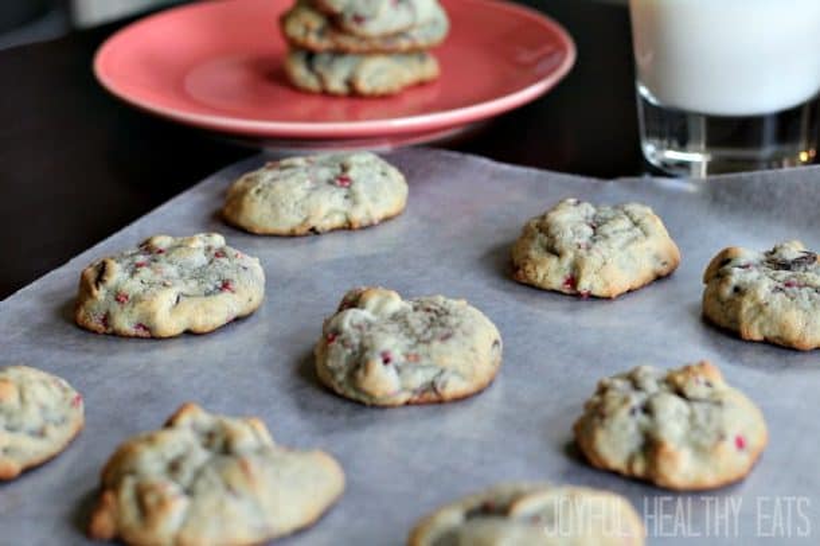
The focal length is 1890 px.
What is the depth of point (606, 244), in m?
0.71
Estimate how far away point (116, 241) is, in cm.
75.7
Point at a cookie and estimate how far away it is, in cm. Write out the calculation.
Location: (672, 428)
Edges: (578, 420), (766, 436)
Size in the image = √((766 − 578)² + (436 − 420)²) = 189 px
Physical size ≈ 6.0 cm
Distance = focal length × physical size ÷ size in the image = 1890 × 6.0 ÷ 189 = 60.0 cm
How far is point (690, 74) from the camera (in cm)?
78.7
